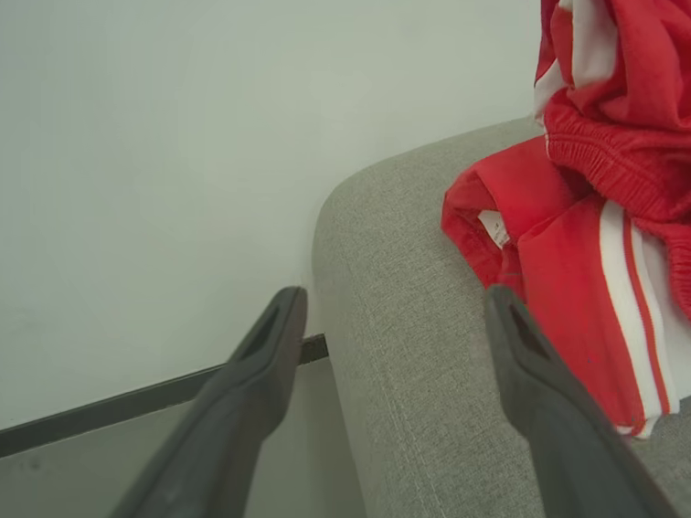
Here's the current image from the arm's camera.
**The point at (187, 285) and the point at (626, 226): which one is nearer to the camera?**
It looks like the point at (626, 226) is nearer.

**Camera-to-point at (619, 310) range?**
The point at (619, 310) sits about 16.1 cm away.

**What depth does the camera see the point at (159, 271) at?**
It's roughly 60.2 cm from the lens.

**does the point at (603, 279) sit further than 10 cm away from the lens
Yes or no?**
yes

**Which object, the point at (558, 263) or the point at (180, 59), has more distance to the camera?**
The more distant is the point at (180, 59).

**Distance from the point at (603, 279) to the point at (626, 226)?**
2.6 cm

